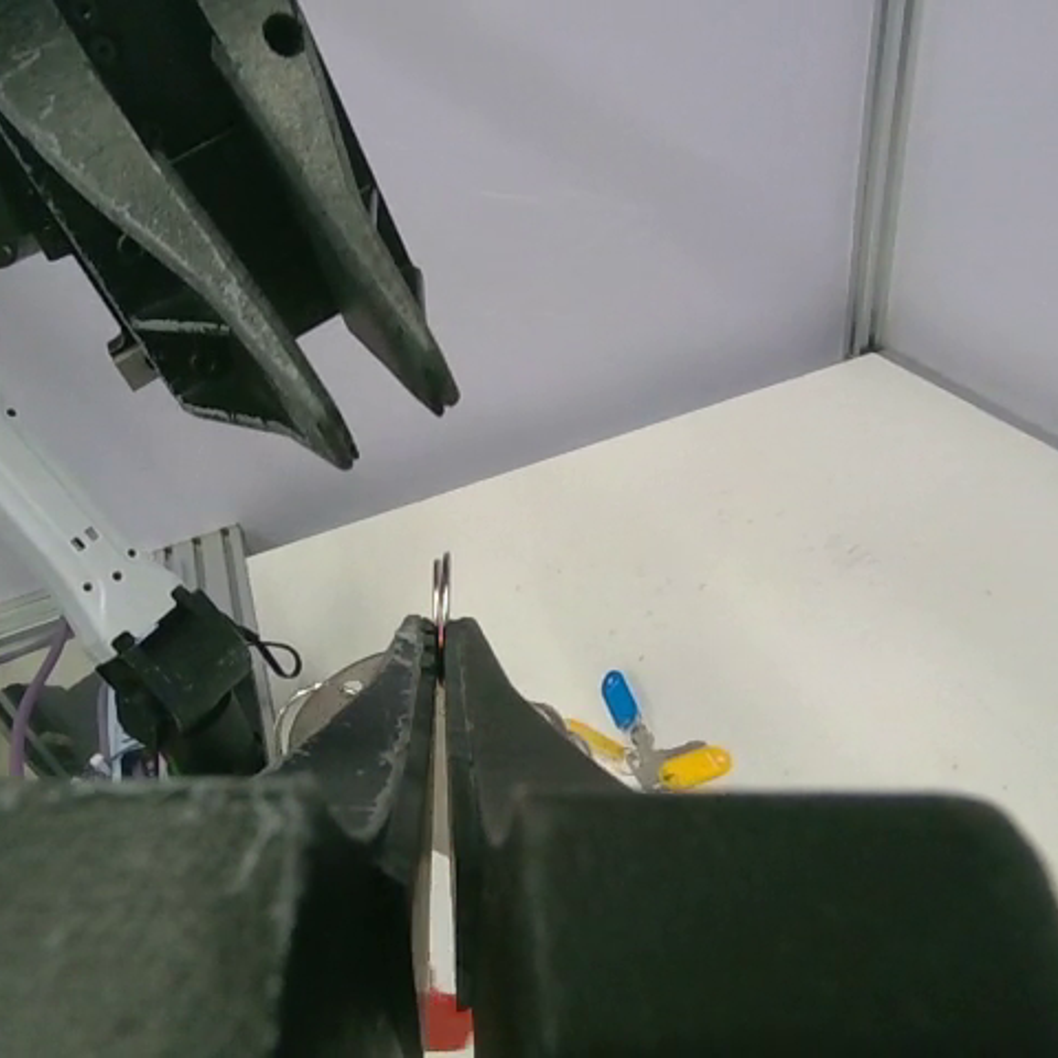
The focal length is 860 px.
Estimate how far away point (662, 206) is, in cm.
82.1
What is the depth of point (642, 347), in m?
0.901
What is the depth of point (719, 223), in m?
0.848
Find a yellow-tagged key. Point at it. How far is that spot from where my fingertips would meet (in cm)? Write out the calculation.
Where the fingertips would meet: at (442, 637), depth ≈ 14.9 cm
Yellow-tagged key: at (691, 770), depth ≈ 54.1 cm
Forward = object depth − fingertip depth = 54.1 − 14.9 = 39.2 cm
Right of the fingertips ≈ 15.3 cm
Down from the fingertips ≈ 13.1 cm
Straight-line distance = √(forward² + right² + down²) = √(39.2² + 15.3² + 13.1²) = 44.1 cm
